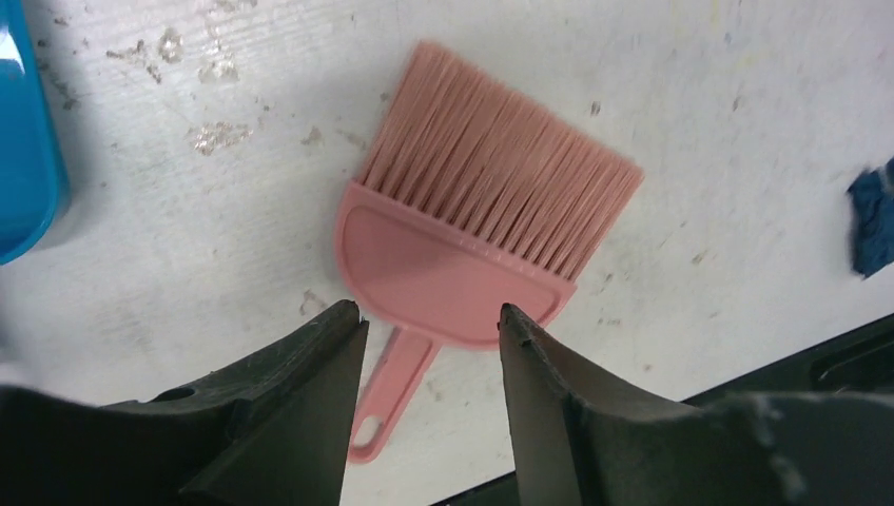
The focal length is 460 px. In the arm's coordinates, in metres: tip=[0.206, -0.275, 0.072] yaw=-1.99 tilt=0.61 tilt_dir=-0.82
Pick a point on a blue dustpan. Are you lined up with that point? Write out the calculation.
Blue dustpan: at (32, 166)
Spot straight below the gripper: (398, 252)
Error right in the picture ≈ -0.131 m
Error up in the picture ≈ 0.043 m
Picture right, in the arm's axes = (cos(yaw), sin(yaw)) = (cos(-1.99), sin(-1.99)) = (-0.407, -0.913)
Picture up, in the arm's axes = (-sin(yaw), cos(yaw)) = (0.913, -0.407)
Move = error right × picture right + error up × picture up = -0.131 × (-0.407, -0.913) + 0.043 × (0.913, -0.407) = (0.093, 0.102) m
Target = tip + move = (0.206, -0.275) + (0.093, 0.102) = (0.299, -0.173) m
Length of the move = √(0.093² + 0.102²) = 0.138 m
Lined up (within 0.02 m)? 0.138 ≥ 0.02, so no
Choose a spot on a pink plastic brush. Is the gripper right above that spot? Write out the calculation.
Pink plastic brush: at (488, 195)
Spot straight below the gripper: (398, 252)
Error right in the picture ≈ 0.041 m
Error up in the picture ≈ 0.025 m
Picture right, in the arm's axes = (cos(yaw), sin(yaw)) = (cos(-1.99), sin(-1.99)) = (-0.407, -0.913)
Picture up, in the arm's axes = (-sin(yaw), cos(yaw)) = (0.913, -0.407)
Move = error right × picture right + error up × picture up = 0.041 × (-0.407, -0.913) + 0.025 × (0.913, -0.407) = (0.006, -0.048) m
Target = tip + move = (0.206, -0.275) + (0.006, -0.048) = (0.212, -0.323) m
Length of the move = √(0.006² + (-0.048)²) = 0.048 m
Lined up (within 0.02 m)? 0.048 ≥ 0.02, so no
